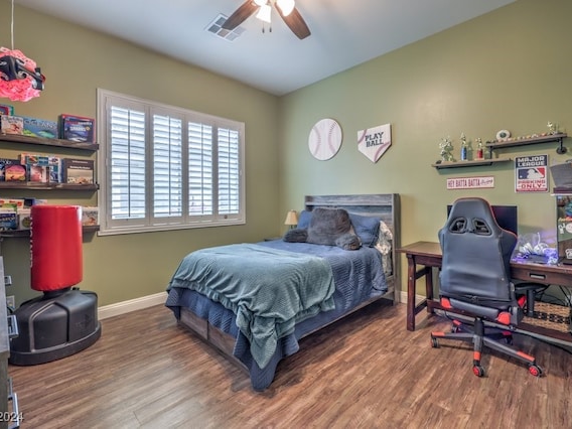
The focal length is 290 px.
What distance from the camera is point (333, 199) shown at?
13.2 ft

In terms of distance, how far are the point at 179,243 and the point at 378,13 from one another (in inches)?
131

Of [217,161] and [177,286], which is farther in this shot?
[217,161]

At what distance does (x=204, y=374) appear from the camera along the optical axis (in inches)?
82.4

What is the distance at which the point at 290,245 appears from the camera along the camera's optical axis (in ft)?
11.2

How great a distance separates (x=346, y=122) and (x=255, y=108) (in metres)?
1.50

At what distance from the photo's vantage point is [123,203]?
3.22 m

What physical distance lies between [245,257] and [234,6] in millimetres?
2282

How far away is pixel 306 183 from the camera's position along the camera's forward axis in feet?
14.7

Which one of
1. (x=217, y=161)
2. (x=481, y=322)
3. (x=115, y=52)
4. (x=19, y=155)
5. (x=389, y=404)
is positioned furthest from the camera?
(x=217, y=161)

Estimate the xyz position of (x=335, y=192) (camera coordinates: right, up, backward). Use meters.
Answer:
(0.71, 0.31, -4.10)

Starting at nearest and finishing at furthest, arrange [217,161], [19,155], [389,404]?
[389,404], [19,155], [217,161]

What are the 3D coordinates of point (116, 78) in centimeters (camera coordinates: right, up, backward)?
(-184, 148, -317)

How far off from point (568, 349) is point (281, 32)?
12.6 ft

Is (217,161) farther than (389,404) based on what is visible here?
Yes

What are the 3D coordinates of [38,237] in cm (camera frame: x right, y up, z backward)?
(-199, -18, -236)

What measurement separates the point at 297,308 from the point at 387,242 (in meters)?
1.67

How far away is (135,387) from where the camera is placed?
6.41ft

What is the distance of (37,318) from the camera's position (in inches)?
87.0

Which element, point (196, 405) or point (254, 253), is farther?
point (254, 253)

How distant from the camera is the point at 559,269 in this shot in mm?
1941

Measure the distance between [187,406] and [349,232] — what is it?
2.35 meters

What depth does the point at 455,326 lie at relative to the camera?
267 cm
